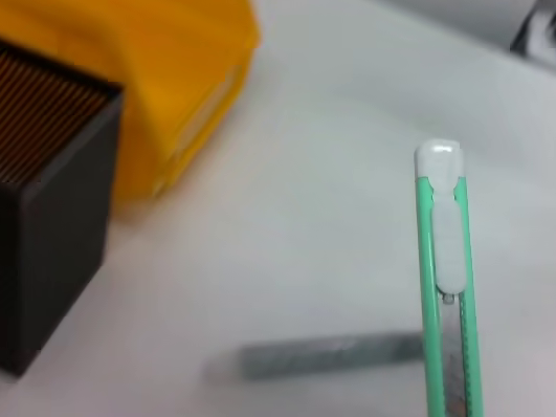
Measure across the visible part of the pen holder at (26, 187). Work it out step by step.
Real size: about 12.2 cm
Edge pixels: (47, 61), (47, 341)
Size in the image = 341 - 61 = 280 px
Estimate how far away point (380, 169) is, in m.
0.440
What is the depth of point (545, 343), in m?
0.365
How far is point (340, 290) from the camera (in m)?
0.352
